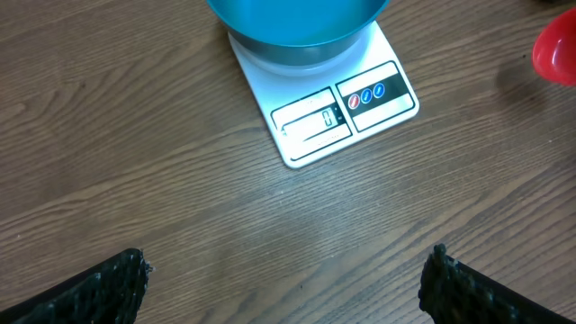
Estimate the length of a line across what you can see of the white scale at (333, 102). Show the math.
Physical size: about 15.0 cm
Edges: (259, 105), (389, 46)
Apparent size = sqrt((389 - 259)^2 + (105 - 46)^2) = 143 px
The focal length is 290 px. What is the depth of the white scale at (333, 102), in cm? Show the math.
Distance = focal length * physical size / apparent size = 290 * 15.0 / 143 = 30.4 cm
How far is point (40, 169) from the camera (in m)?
0.310
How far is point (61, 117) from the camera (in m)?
0.322
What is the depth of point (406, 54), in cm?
32.8
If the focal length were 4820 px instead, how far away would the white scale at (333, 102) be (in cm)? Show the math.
Distance = focal length * physical size / apparent size = 4820 * 15.0 / 143 = 505.6 cm
